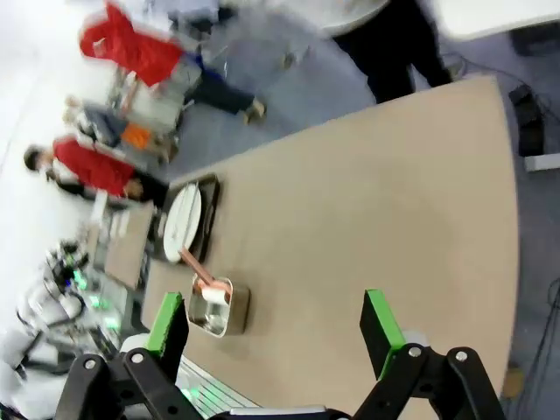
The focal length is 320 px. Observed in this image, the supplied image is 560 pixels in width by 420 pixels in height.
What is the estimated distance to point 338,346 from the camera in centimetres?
47.7

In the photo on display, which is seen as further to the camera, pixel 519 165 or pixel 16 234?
pixel 16 234

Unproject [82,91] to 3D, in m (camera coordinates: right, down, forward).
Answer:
(-3.403, -2.143, 4.413)

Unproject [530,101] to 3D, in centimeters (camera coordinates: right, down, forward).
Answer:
(103.3, -47.4, 96.1)

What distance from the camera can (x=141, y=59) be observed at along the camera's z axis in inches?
81.71

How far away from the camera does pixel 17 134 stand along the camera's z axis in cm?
370.7

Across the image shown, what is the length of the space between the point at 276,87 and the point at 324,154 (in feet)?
7.211

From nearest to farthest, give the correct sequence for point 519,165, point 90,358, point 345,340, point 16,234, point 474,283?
1. point 90,358
2. point 474,283
3. point 345,340
4. point 519,165
5. point 16,234

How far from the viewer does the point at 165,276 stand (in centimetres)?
103.1

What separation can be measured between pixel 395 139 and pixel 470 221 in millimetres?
200

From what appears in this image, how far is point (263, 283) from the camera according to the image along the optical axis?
651mm

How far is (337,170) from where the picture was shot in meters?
0.589

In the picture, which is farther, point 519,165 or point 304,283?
point 519,165

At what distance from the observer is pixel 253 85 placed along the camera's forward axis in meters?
2.908

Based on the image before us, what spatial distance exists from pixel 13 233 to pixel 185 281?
4.736 metres

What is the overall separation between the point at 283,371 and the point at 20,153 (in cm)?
540.7

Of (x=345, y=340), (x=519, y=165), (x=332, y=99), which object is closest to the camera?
(x=345, y=340)

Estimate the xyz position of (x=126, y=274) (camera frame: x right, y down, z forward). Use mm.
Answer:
(-1086, 406, 2029)

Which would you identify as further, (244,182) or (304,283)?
(244,182)

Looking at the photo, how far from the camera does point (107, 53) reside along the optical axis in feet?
6.700

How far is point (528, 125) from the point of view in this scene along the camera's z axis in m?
0.961

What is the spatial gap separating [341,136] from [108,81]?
563.6 centimetres

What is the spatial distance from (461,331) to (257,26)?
3.820m
